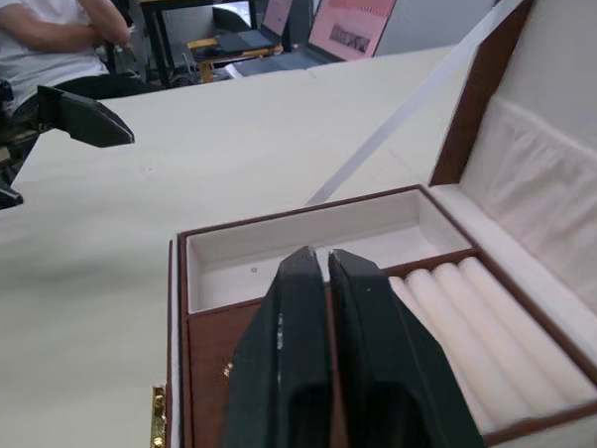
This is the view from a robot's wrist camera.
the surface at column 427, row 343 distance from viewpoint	6.7 centimeters.
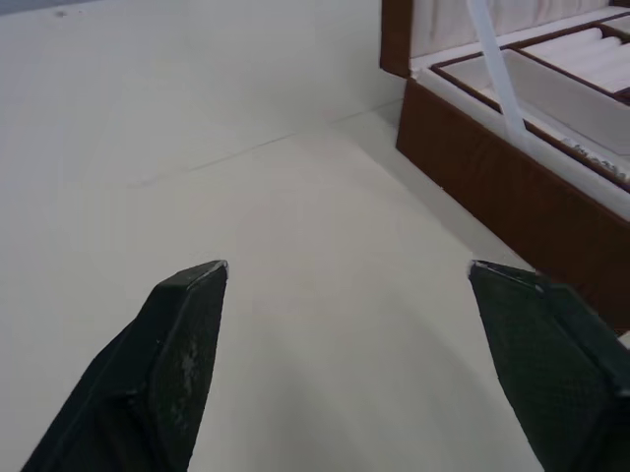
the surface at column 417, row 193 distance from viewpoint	24.2 centimeters.
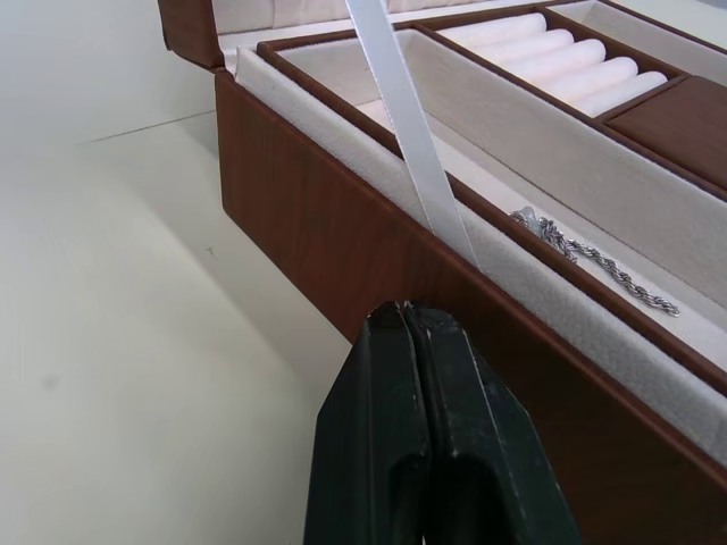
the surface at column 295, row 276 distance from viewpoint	14.2 centimeters.
